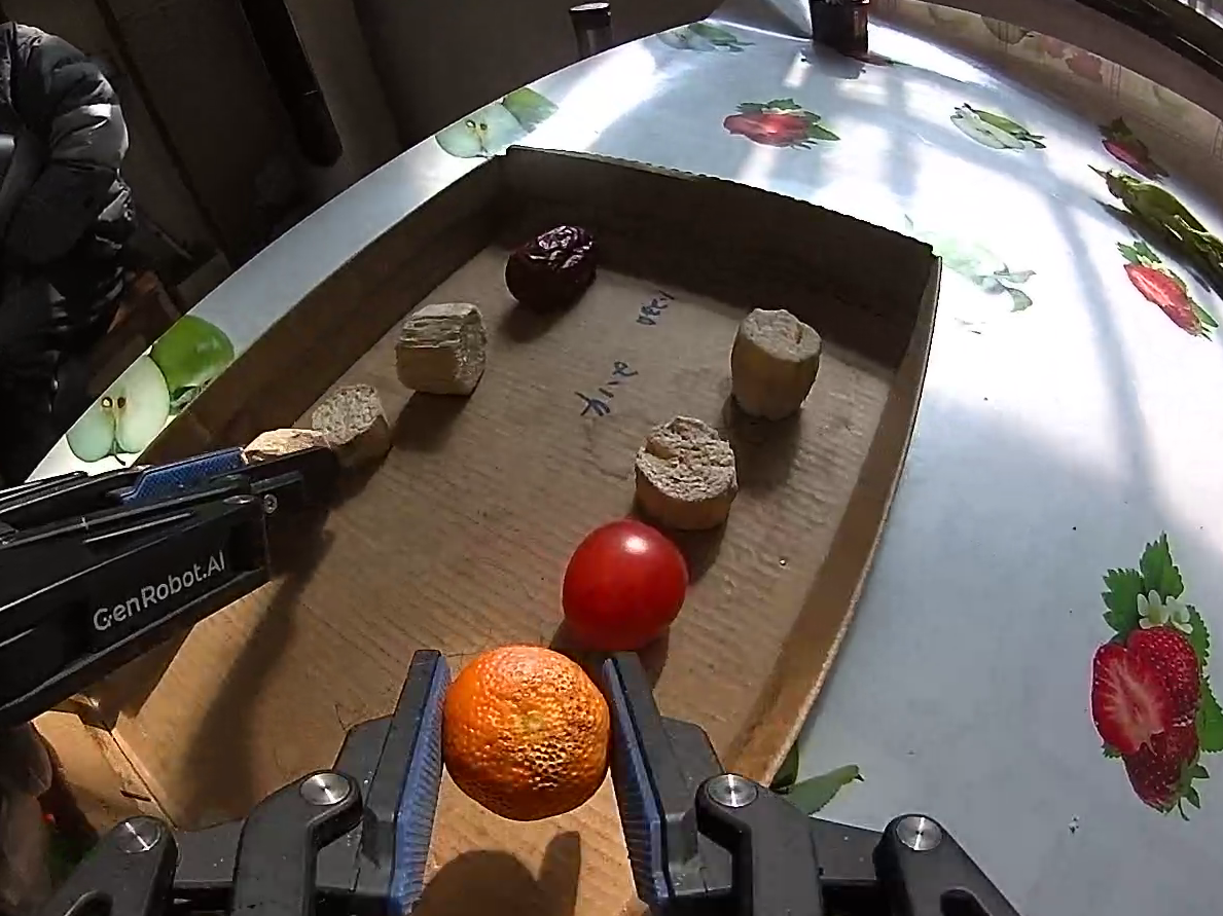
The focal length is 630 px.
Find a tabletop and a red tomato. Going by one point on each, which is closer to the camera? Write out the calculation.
Tabletop: pixel (1043, 464), depth ≈ 16.0 cm
Red tomato: pixel (625, 583), depth ≈ 14.0 cm
Comparison: 14.0 < 16.0
Answer: red tomato
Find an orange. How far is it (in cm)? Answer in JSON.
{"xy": [526, 731], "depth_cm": 9.8}
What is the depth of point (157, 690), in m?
0.176
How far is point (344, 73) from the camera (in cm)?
144.8
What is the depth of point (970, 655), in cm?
13.6
